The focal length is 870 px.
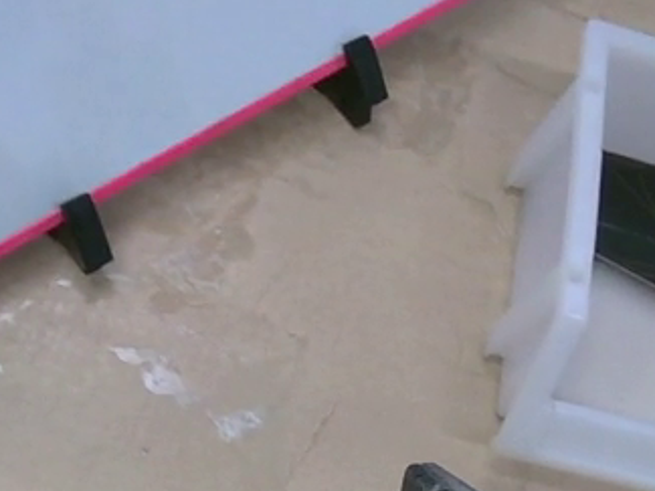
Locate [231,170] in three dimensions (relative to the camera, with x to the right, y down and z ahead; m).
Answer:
(-0.046, -0.034, 0.410)

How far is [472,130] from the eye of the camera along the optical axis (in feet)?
1.48

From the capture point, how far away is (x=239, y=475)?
0.35 meters

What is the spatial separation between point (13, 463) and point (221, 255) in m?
0.13

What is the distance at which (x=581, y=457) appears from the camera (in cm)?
34.9

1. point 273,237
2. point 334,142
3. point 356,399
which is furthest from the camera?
point 334,142

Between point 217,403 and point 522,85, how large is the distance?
0.775ft

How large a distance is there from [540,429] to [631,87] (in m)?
0.16

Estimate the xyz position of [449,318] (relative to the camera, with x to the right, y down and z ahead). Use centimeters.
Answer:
(5.4, 3.4, 40.1)

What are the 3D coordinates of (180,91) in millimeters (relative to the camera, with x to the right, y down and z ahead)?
(-62, -64, 367)

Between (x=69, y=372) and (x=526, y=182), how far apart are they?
23.2 centimetres

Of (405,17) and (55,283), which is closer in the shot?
(55,283)

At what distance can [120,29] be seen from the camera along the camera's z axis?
34.7 cm

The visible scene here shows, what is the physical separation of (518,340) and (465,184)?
96 mm

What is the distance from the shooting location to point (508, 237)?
1.408 ft

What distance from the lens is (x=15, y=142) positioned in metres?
0.33

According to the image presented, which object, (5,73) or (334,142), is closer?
(5,73)

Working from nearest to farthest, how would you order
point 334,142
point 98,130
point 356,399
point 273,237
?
point 98,130 < point 356,399 < point 273,237 < point 334,142

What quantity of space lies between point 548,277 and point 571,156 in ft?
0.17

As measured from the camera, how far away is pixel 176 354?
1.191 feet

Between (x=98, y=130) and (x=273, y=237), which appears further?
(x=273, y=237)

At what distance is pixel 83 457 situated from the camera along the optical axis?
1.096 ft

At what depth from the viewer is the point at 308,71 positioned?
1.314 ft
